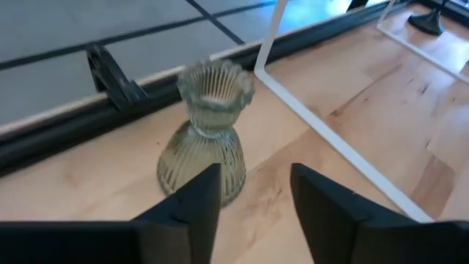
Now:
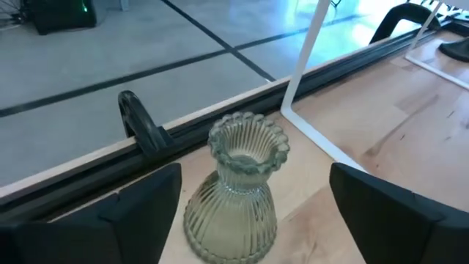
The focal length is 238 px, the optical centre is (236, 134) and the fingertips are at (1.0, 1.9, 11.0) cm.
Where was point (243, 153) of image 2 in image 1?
[212, 96]
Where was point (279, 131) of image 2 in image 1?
[245, 77]
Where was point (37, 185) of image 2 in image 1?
[2, 137]
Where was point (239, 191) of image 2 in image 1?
[209, 133]
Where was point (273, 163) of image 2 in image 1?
[239, 103]
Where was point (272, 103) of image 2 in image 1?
[246, 64]
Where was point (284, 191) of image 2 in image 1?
[254, 146]
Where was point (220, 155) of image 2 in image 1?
[189, 94]
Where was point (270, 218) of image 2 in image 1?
[239, 166]
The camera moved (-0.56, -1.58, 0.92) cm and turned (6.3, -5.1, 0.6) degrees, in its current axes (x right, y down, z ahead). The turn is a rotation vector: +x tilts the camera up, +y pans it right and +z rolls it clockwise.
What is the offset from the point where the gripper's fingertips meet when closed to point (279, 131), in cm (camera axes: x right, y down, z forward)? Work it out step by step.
Match in image 1: (245, 77)
Lens distortion: small
With the camera's turn undone = (245, 77) rotated by (-6.3, 5.1, -0.6) degrees = (266, 104)
Parallax in y = 104 - 131 = -27 px
Pixels from centre = 104 - 134 = -30 px
Depth = (focal length × move down - pixels from centre × move ahead) / parallax = (238 × (-1.58) - (-30) × 0.92) / (-27) = (-376.04 - (-27.6)) / (-27) = -348.44 / (-27) = 12.9 cm
Right of the camera = (x - centre x) × depth / focal length = (279 - 236) × 12.9 / 238 = 2.3 cm
Down from the camera = (y - centre y) × depth / focal length = (131 - 134) × 12.9 / 238 = -0.2 cm
From the fingertips = (right, down, depth) - fingertips = (2.3, -0.2, 12.9) - (1.0, 1.9, 11.0) = (1.3, -2.1, 1.9) cm
Between the fingers? no
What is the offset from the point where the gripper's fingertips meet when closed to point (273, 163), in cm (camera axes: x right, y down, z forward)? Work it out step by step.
Match in image 1: (239, 103)
Lens distortion: small
With the camera's turn undone = (239, 103) rotated by (-6.3, 5.1, -0.6) degrees = (260, 129)
Parallax in y = 129 - 163 = -34 px
Pixels from centre = 129 - 134 = -5 px
Depth = (focal length × move down - pixels from centre × move ahead) / parallax = (238 × (-1.58) - (-5) × 0.92) / (-34) = (-376.04 - (-4.6)) / (-34) = -371.44 / (-34) = 10.9 cm
Right of the camera = (x - centre x) × depth / focal length = (273 - 236) × 10.9 / 238 = 1.7 cm
Down from the camera = (y - centre y) × depth / focal length = (163 - 134) × 10.9 / 238 = 1.3 cm
From the fingertips = (right, down, depth) - fingertips = (1.7, 1.3, 10.9) - (1.0, 1.9, 11.0) = (0.7, -0.6, -0.1) cm
Between the fingers? yes
